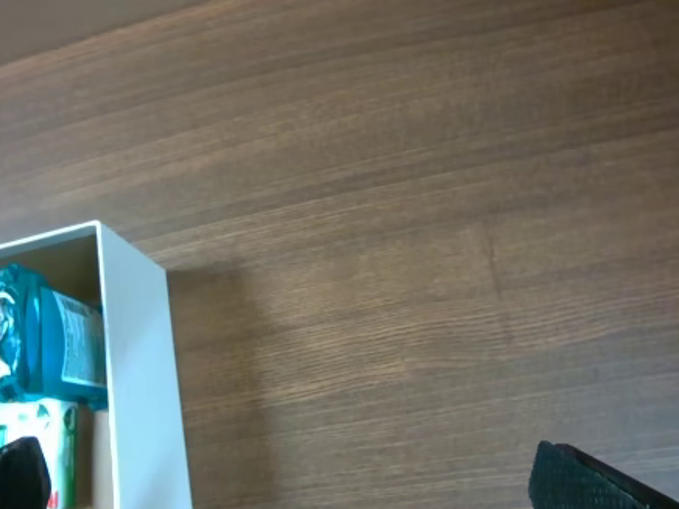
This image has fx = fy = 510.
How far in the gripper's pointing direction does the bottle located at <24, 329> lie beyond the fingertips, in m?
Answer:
0.156 m
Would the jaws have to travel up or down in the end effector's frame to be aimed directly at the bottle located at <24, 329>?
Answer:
down
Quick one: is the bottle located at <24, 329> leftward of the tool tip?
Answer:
yes
